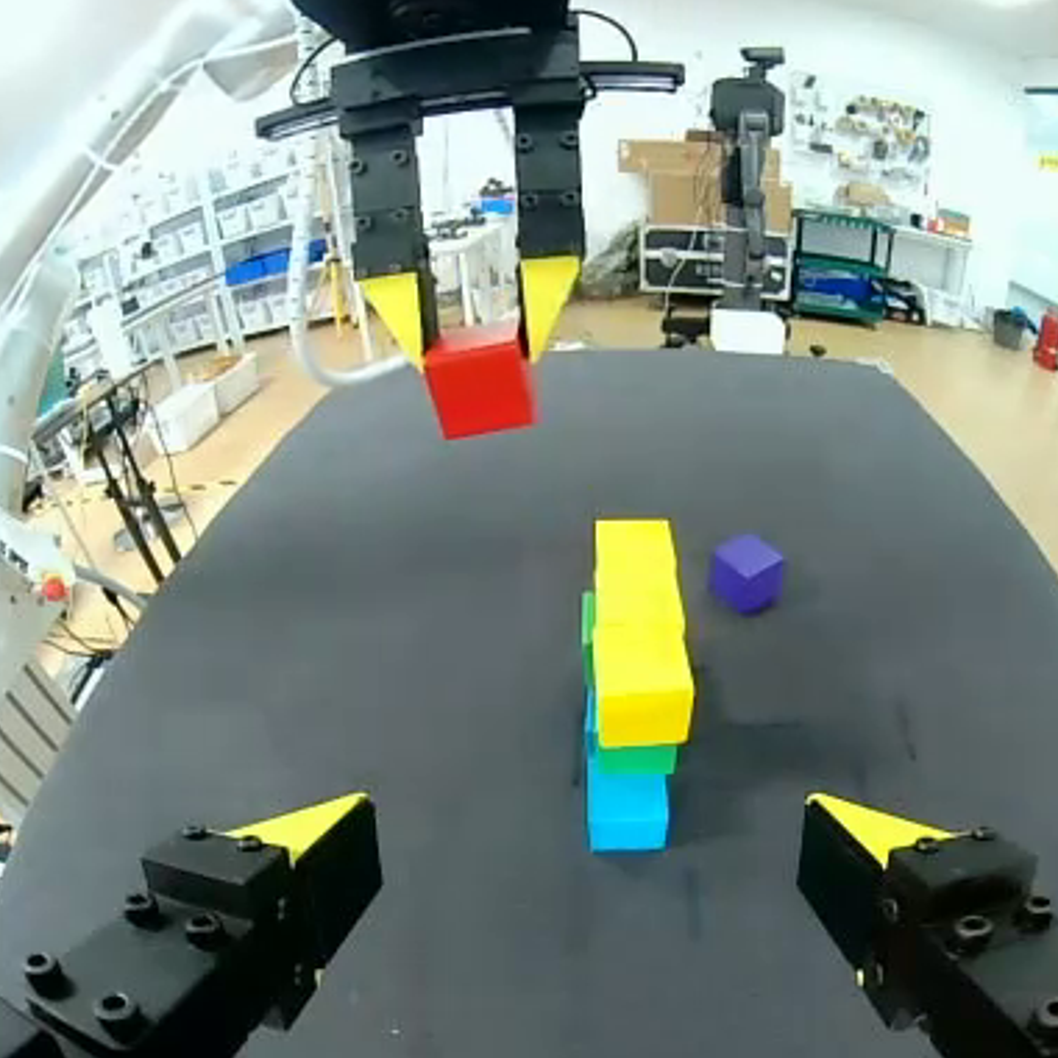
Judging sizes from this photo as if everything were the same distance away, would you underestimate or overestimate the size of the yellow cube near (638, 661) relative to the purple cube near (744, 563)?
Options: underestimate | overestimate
overestimate
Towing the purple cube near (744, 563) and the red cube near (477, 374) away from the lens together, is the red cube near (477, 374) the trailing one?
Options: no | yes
yes
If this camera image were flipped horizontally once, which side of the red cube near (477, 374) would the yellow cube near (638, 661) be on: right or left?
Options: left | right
left
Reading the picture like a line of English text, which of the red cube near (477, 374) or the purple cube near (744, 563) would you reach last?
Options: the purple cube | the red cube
the purple cube
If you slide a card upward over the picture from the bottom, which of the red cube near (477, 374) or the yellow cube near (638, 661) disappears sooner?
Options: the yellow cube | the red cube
the yellow cube
